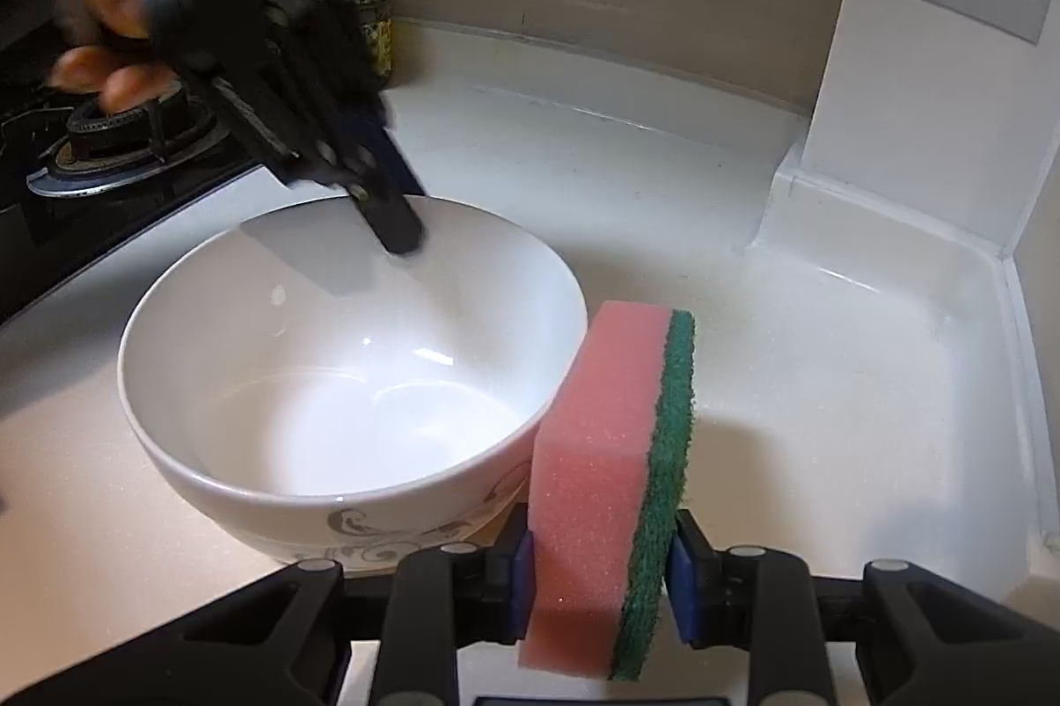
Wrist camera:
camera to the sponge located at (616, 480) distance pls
It's 11.7 cm away.
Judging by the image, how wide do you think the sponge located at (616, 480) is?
2.8 cm, roughly.
